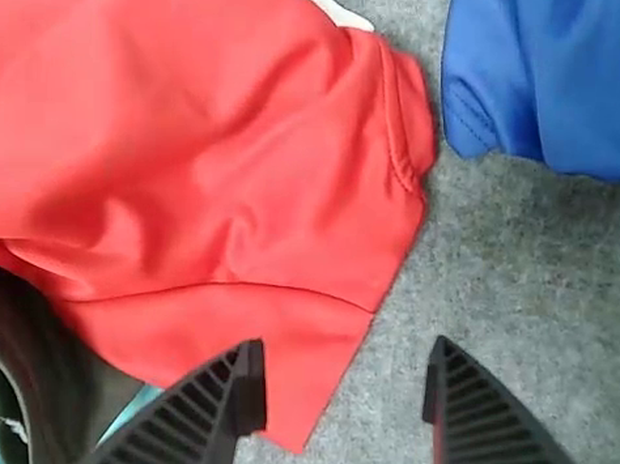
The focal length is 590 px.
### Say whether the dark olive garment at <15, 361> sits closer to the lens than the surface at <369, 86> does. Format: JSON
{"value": true}

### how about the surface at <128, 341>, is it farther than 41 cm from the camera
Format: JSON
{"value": false}

